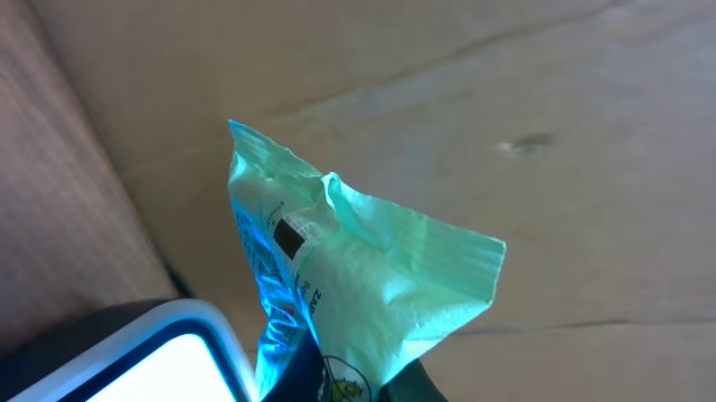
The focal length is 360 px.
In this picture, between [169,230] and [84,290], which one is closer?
[84,290]

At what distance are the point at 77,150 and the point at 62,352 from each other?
0.399 feet

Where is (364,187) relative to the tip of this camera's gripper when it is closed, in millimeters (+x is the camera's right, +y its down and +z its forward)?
(5, -41, 93)

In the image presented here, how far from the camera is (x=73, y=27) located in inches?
7.95

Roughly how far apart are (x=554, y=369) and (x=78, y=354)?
0.716 ft

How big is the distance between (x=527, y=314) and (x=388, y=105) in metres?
0.129

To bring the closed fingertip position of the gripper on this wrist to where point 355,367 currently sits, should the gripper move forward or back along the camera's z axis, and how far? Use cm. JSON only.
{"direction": "back", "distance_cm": 2.6}

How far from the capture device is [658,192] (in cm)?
15.1

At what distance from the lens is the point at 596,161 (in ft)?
0.504

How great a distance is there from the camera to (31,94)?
191mm

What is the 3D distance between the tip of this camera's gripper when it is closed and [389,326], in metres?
0.026

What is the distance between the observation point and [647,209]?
0.155 metres

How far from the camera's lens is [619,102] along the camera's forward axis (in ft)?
0.473

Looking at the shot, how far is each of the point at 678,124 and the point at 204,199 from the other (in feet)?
0.765

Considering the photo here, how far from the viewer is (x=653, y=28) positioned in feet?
0.437

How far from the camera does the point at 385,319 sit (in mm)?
73

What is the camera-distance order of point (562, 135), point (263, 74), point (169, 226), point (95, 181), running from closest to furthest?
point (562, 135)
point (263, 74)
point (95, 181)
point (169, 226)

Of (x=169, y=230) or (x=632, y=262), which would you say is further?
(x=169, y=230)

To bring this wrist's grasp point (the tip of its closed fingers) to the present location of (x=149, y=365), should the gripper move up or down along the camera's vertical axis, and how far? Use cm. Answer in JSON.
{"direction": "down", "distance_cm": 2.8}

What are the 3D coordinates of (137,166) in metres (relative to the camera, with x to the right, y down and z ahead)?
(-0.135, -0.020, 0.224)

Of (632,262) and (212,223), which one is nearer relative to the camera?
(632,262)

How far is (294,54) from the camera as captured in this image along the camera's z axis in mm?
174

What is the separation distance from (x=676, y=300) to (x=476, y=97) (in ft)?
0.430

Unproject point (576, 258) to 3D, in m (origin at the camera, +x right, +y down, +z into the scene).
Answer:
(0.105, 0.028, 0.170)

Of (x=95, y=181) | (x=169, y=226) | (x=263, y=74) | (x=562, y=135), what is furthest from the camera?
(x=169, y=226)

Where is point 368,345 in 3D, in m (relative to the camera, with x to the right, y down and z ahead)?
(0.003, 0.028, 0.070)

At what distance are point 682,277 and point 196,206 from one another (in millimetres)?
253
